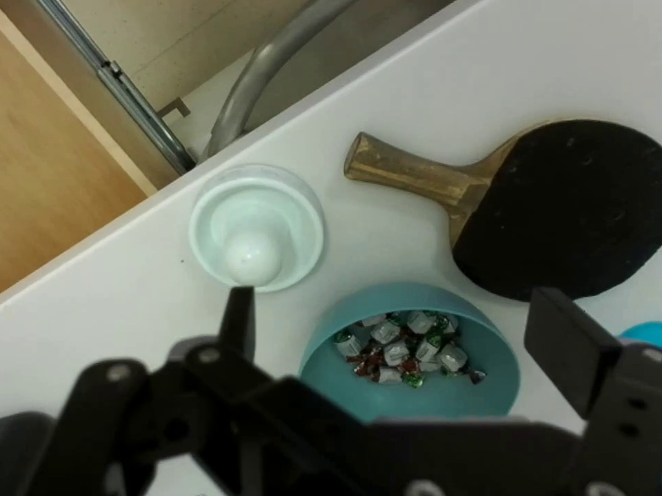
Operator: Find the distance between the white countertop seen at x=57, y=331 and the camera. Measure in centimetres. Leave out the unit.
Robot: 43.7
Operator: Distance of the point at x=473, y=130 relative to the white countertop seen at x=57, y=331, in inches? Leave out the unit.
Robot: 15.2
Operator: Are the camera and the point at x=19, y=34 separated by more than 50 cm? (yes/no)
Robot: No
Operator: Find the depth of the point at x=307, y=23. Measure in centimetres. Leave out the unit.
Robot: 39.5
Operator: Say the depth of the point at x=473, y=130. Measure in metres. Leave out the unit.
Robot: 0.361
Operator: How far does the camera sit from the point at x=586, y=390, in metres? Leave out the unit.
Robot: 0.135
